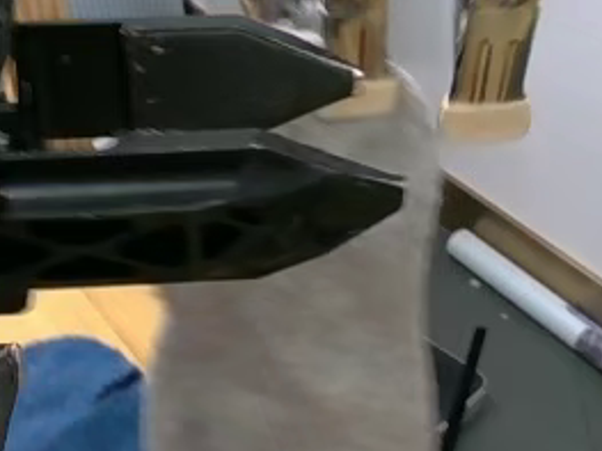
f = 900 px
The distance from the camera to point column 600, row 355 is 46.7 in.
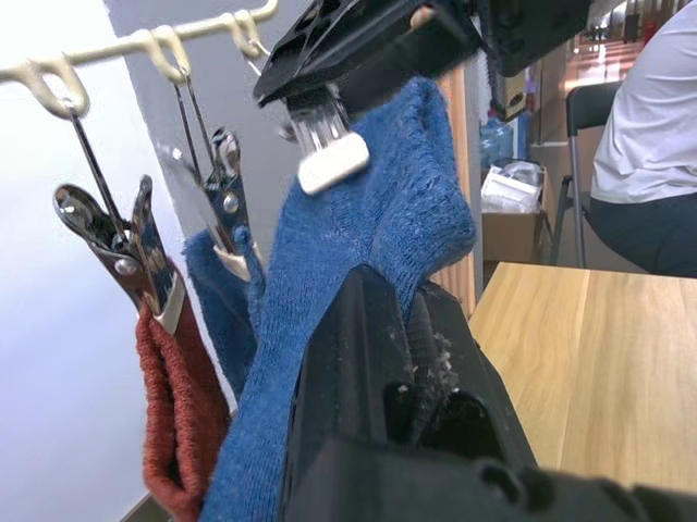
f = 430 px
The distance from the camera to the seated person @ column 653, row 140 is 34.9 in.
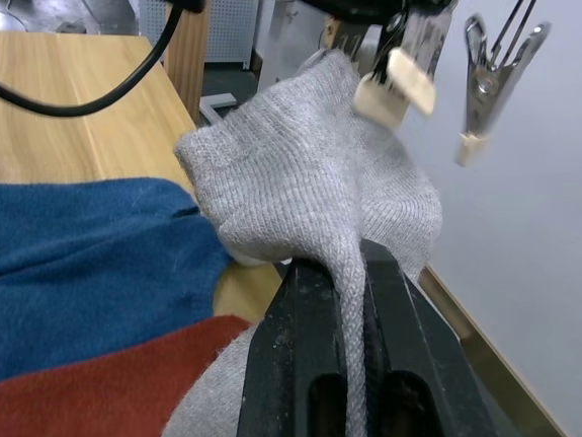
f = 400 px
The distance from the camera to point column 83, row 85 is 17.2 in.
